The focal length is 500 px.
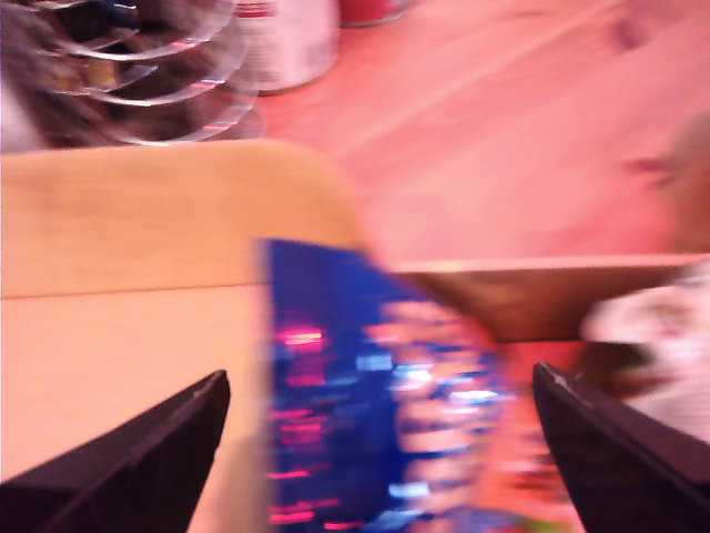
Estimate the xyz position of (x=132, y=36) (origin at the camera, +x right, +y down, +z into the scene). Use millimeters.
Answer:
(-111, -114, 243)

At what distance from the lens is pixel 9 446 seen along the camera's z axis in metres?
0.16

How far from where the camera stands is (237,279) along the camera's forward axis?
0.19 meters

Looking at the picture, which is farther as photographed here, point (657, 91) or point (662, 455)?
point (657, 91)

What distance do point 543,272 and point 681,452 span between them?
0.377 feet

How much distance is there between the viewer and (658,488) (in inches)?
3.30

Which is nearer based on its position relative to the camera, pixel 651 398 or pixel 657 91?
pixel 651 398

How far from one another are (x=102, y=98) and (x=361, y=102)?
16.2 cm

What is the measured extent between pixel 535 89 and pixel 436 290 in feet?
0.72

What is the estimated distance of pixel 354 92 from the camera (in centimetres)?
34.8

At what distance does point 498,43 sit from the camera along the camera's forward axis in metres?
0.38

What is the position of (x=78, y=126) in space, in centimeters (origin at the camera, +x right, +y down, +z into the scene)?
(-14.4, -7.4, 25.5)

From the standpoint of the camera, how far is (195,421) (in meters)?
0.11

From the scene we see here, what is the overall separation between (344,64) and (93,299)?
9.96 inches

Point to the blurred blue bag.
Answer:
[366, 422]

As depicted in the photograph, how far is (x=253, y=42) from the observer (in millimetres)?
310

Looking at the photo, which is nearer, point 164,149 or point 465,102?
point 164,149

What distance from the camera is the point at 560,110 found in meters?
0.34
